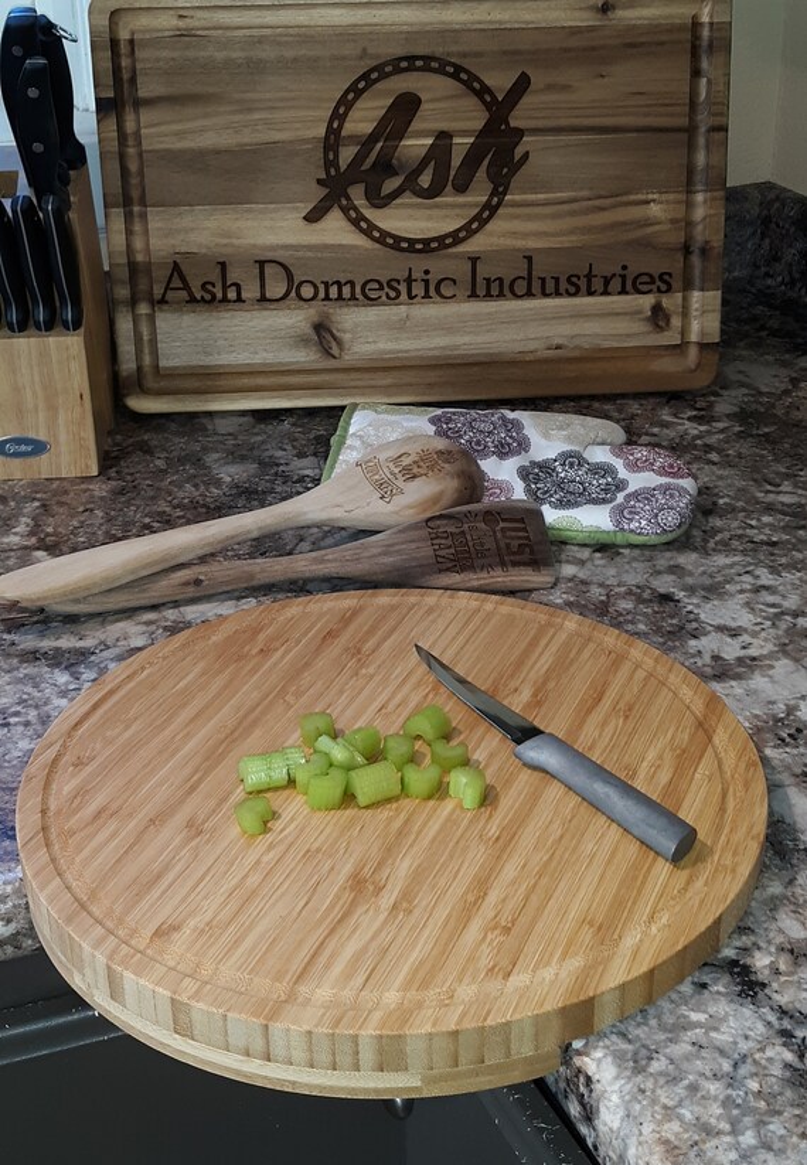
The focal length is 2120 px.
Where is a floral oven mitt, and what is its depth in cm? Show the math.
Location: (547, 467)
Edges: (343, 414), (694, 504)
Size in the image = √((694 − 343)² + (504 − 414)²) = 362 px
True size ≈ 20.5 cm
Depth = focal length × true size ÷ size in the image = 2120 × 20.5 ÷ 362 = 120.1 cm
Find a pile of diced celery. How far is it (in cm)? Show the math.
Location: (360, 766)
Edges: (241, 780), (467, 755)
Size in the image = √((467 − 241)² + (780 − 755)²) = 227 px
True size ≈ 10.0 cm
Depth = focal length × true size ÷ size in the image = 2120 × 10.0 ÷ 227 = 93.4 cm
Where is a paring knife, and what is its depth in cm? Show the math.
Location: (574, 769)
Edges: (415, 650), (687, 851)
Size in the image = √((687 − 415)² + (851 − 650)²) = 338 px
True size ≈ 14.6 cm
Depth = focal length × true size ÷ size in the image = 2120 × 14.6 ÷ 338 = 91.6 cm
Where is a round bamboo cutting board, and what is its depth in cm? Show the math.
Location: (380, 879)
Edges: (23, 868), (765, 823)
Size in the image = √((765 − 23)² + (868 − 823)²) = 743 px
True size ≈ 31.1 cm
Depth = focal length × true size ÷ size in the image = 2120 × 31.1 ÷ 743 = 88.7 cm
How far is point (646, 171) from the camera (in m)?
1.33
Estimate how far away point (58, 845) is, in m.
0.91
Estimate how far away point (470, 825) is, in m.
0.91
